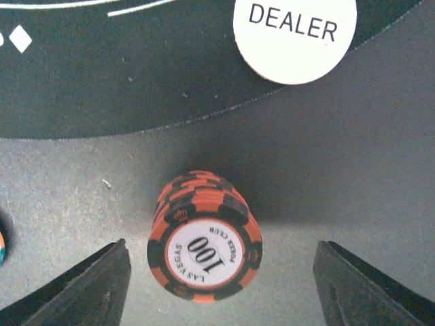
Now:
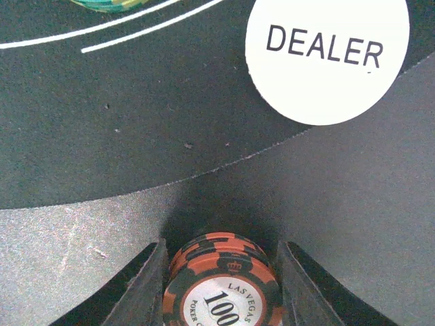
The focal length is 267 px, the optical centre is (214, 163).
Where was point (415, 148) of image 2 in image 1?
[365, 111]
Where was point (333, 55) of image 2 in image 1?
[299, 29]
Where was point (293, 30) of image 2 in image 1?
[270, 8]
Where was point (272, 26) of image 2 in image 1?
[253, 4]
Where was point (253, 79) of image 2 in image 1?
[238, 45]
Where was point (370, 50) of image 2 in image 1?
[327, 28]
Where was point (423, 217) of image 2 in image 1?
[372, 170]
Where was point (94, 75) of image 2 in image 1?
[116, 34]
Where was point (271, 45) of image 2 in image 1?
[253, 19]
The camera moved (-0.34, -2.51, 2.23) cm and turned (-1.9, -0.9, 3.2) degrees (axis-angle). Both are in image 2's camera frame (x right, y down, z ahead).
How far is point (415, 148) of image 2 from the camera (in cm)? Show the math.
Same point in image 1: (365, 111)
Lens distortion: small
Without the rotation = (365, 111) rotated by (1.9, 0.9, -3.2) degrees = (368, 93)
Shift in y = 93 - 148 = -55 px
Pixels from centre = 93 - 163 = -70 px
Depth = (focal length * move down - pixels from centre * move ahead) / shift = (267 * (-2.51) - (-70) * 2.23) / (-55) = (-670.17 - (-156.1)) / (-55) = -514.07 / (-55) = 9.3 cm
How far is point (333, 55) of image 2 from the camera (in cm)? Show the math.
Same point in image 1: (299, 29)
Lens distortion: small
Without the rotation = (299, 29) rotated by (1.9, 0.9, -3.2) degrees = (297, 12)
Shift in y = 12 - 55 = -43 px
Pixels from centre = 12 - 163 = -151 px
Depth = (focal length * move down - pixels from centre * move ahead) / shift = (267 * (-2.51) - (-151) * 2.23) / (-43) = (-670.17 - (-336.73)) / (-43) = -333.44 / (-43) = 7.8 cm
